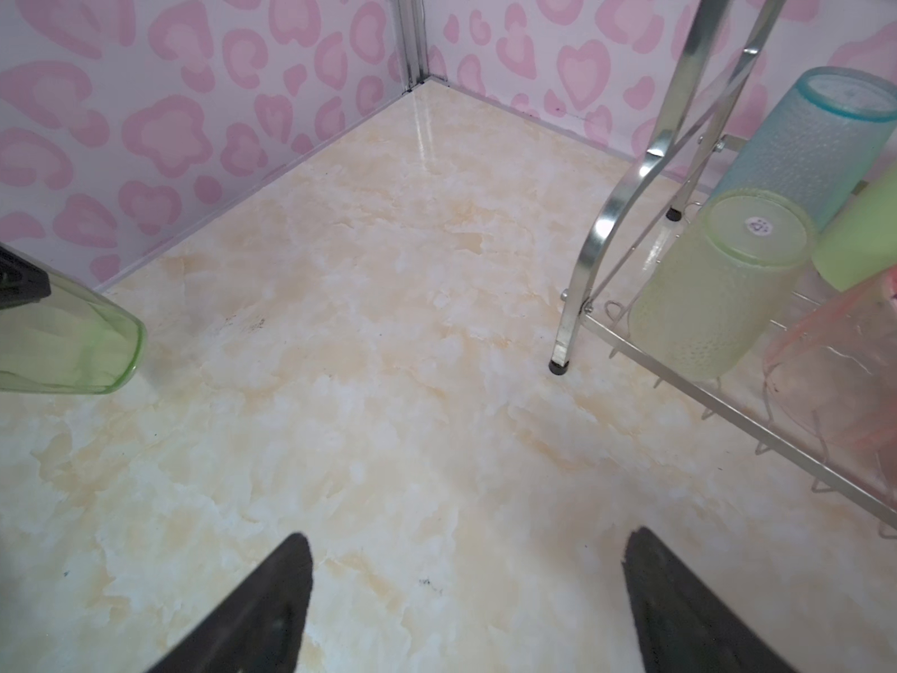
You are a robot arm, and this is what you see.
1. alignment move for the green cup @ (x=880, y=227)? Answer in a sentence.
The planar move that aligns the end effector with the green cup @ (x=880, y=227) is 285 millimetres right and 36 millimetres up.
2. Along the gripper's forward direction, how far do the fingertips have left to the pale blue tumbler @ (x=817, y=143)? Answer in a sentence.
The forward offset of the pale blue tumbler @ (x=817, y=143) from the gripper's fingertips along the tool axis is 187 millimetres.
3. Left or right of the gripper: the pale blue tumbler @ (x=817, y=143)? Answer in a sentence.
Measured against the claw, the pale blue tumbler @ (x=817, y=143) lies right.
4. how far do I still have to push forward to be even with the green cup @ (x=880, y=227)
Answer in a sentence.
The fingertips would draw even with the green cup @ (x=880, y=227) after a forward move of 194 millimetres.
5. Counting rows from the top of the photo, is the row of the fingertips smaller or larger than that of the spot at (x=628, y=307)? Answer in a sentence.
The row number is larger for the fingertips.
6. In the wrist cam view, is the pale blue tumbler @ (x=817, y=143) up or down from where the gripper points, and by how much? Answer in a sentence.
Relative to where the jaws point in the wrist view, the pale blue tumbler @ (x=817, y=143) is 84 millimetres up.
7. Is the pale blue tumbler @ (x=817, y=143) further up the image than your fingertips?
Yes.
